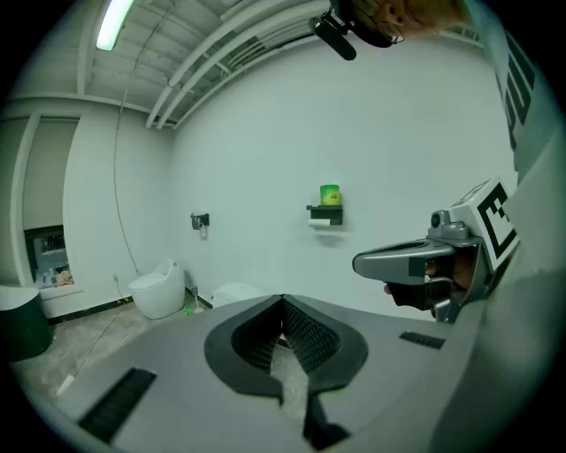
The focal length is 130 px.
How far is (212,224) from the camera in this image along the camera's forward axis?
1.182m

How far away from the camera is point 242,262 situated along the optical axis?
1025 mm

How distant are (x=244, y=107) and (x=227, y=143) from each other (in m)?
0.362

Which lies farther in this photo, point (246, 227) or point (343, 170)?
point (246, 227)

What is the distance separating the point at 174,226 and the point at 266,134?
1843 millimetres

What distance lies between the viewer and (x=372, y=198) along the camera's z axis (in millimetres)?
572

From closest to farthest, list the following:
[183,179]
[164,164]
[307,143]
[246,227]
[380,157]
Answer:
[380,157], [307,143], [246,227], [183,179], [164,164]

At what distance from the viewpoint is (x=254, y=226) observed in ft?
3.070

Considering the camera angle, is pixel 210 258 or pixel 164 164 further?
pixel 164 164

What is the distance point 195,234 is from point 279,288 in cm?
113.1

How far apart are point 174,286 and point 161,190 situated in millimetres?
1547

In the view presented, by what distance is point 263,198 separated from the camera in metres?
0.877

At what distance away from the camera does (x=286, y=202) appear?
800 mm

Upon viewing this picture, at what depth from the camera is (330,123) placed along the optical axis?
2.036ft

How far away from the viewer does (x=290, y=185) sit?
2.547 feet

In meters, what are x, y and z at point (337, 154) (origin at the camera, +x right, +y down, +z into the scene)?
(0.292, -0.392, 0.628)

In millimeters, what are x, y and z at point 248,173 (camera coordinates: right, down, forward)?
(-246, -398, 924)

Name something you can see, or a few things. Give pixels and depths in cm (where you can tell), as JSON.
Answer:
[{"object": "green cylinder", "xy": [329, 195], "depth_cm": 58.9}, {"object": "wall holder", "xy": [325, 212]}]
